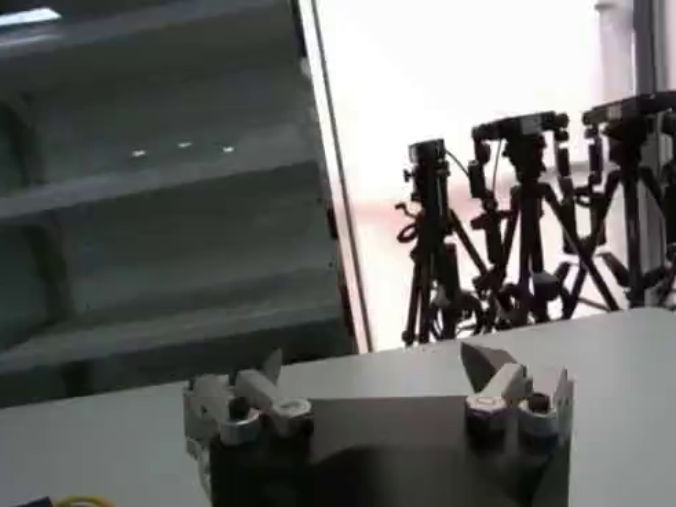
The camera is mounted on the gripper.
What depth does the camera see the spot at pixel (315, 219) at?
138.9 centimeters
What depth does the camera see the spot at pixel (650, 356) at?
43.3 centimeters
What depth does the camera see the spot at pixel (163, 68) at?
133.9 centimeters
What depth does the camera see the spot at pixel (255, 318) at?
106.6 centimeters
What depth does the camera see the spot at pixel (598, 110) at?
119.1 centimeters
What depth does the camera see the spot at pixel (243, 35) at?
118.9 centimeters
